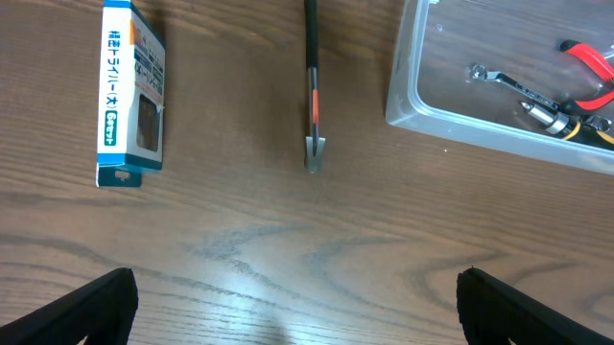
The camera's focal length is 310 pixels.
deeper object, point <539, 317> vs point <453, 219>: point <453, 219>
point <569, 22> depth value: 14.2 in
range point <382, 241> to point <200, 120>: 8.9 in
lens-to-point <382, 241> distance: 12.8 in
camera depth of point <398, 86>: 11.1 in
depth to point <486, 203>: 13.3 in
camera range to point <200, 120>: 12.5 in
